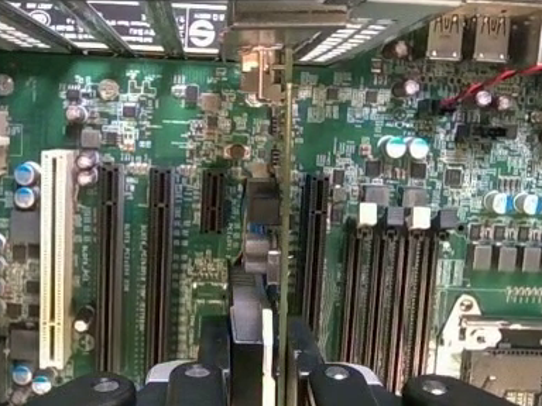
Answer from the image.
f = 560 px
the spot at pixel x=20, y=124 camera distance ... 212 millimetres
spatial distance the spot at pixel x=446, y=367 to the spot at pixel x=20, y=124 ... 203 millimetres
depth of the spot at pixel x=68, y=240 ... 214 millimetres
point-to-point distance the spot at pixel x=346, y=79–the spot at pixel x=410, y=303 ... 96 millimetres
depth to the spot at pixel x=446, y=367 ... 244 millimetres
